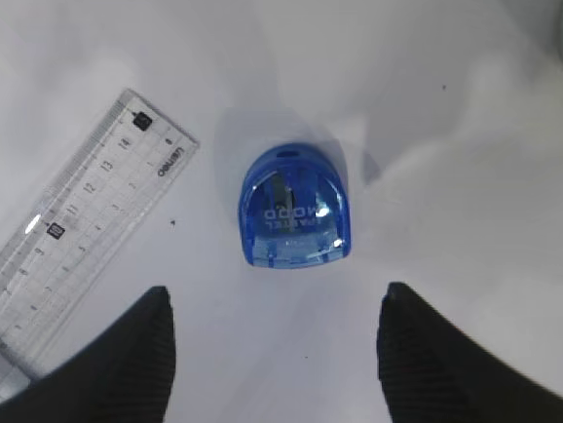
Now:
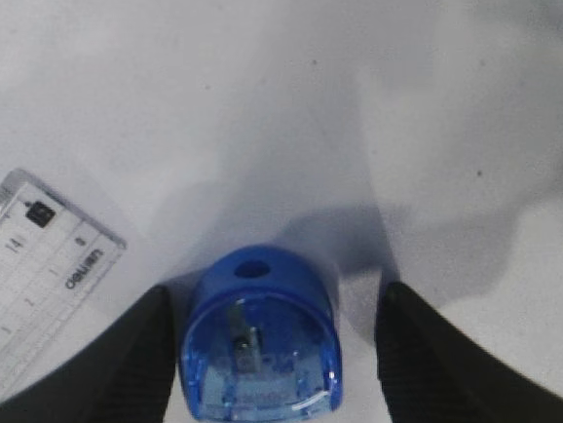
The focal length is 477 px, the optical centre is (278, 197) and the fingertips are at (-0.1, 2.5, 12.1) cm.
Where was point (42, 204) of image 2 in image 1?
[144, 114]
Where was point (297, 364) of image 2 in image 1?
[319, 224]
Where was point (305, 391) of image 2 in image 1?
[325, 244]
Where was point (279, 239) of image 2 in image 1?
[306, 139]
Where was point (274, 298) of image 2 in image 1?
[304, 168]
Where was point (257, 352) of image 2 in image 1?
[291, 212]
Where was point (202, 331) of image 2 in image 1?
[253, 197]
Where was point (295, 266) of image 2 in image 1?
[318, 155]
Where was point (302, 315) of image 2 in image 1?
[324, 184]
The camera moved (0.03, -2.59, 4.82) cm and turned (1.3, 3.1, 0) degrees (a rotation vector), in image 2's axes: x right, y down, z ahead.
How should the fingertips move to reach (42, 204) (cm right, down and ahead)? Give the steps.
Match in image 1: (144, 114)
Lens distortion: small
With the camera's turn undone = (144, 114) rotated by (-1.3, -3.1, 0) degrees = (116, 124)
Shift in y = 124 − 204 = -80 px
Pixels from centre = 124 − 197 = -73 px
Depth = (focal length × move down − pixels from centre × move ahead) / shift = (477 × (-2.59) − (-73) × 4.82) / (-80) = (-1235.43 − (-351.86)) / (-80) = -883.57 / (-80) = 11.0 cm
Right of the camera = (x − centre x) × depth / focal length = (42 − 278) × 11.0 / 477 = -5.4 cm
Down from the camera = (y − centre y) × depth / focal length = (204 − 197) × 11.0 / 477 = 0.2 cm
From the fingertips = (right, down, depth) − fingertips = (-5.4, 0.2, 11.0) − (-0.1, 2.5, 12.1) = (-5.3, -2.3, -1.1) cm
Would closing now pinch that exact spot? no
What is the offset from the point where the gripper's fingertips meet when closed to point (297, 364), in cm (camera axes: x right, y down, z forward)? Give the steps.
Match in image 1: (319, 224)
Lens distortion: small
With the camera's turn undone = (319, 224) rotated by (-1.3, -3.1, 0) degrees = (293, 235)
Shift in y = 235 − 364 = -129 px
Pixels from centre = 235 − 197 = 38 px
Depth = (focal length × move down − pixels from centre × move ahead) / shift = (477 × (-2.59) − 38 × 4.82) / (-129) = (-1235.43 − 183.16) / (-129) = -1418.59 / (-129) = 11.0 cm
Right of the camera = (x − centre x) × depth / focal length = (297 − 278) × 11.0 / 477 = 0.4 cm
Down from the camera = (y − centre y) × depth / focal length = (364 − 197) × 11.0 / 477 = 3.9 cm
From the fingertips = (right, down, depth) − fingertips = (0.4, 3.9, 11.0) − (-0.1, 2.5, 12.1) = (0.5, 1.4, -1.1) cm
Would closing now pinch that exact spot? yes
